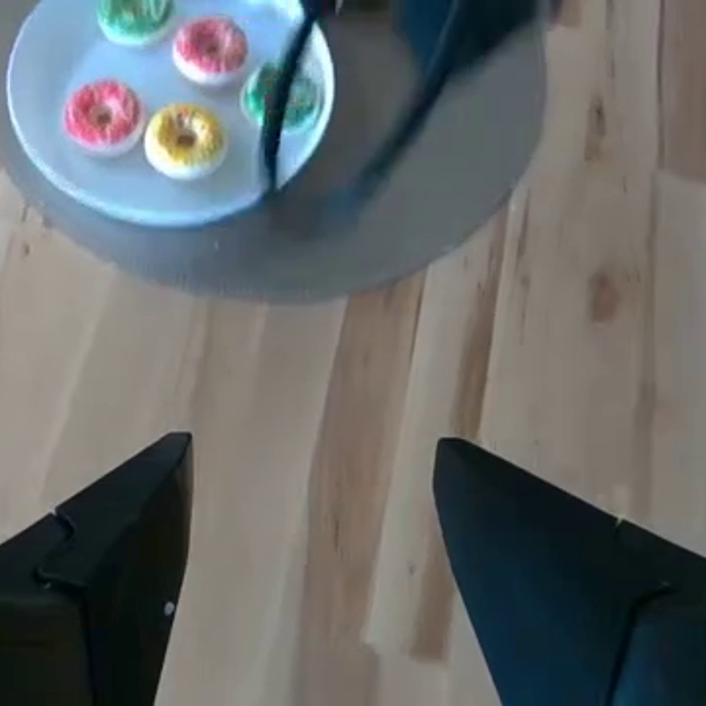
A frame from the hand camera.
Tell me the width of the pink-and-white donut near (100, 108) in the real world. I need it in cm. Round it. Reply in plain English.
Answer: It measures about 5 cm.
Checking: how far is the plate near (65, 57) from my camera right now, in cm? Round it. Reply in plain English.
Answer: The depth is 41 cm.
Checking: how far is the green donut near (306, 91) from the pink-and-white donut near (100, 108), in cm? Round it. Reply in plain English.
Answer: roughly 13 cm
